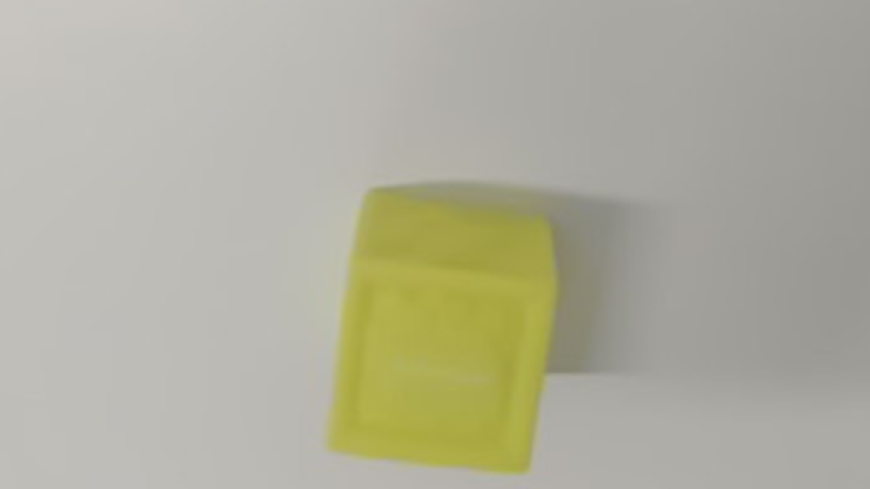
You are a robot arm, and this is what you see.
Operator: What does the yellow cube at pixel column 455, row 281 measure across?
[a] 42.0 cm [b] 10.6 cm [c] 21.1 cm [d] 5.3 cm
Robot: d
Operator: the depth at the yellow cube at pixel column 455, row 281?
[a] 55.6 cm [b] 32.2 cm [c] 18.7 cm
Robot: b
